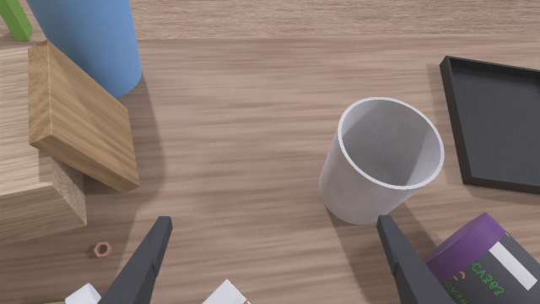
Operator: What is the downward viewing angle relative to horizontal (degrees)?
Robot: Approximately 58°.
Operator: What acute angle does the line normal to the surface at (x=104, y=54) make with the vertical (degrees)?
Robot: Approximately 88°.
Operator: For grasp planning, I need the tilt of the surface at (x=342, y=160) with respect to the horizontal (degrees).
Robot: Approximately 87°.
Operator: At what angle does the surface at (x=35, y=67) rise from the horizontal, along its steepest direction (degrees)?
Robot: Approximately 22°.
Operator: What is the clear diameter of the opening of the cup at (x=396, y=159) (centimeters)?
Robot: Approximately 6.5 centimeters.
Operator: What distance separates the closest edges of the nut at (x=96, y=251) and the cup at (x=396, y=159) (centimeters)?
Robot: Approximately 15.6 centimeters.
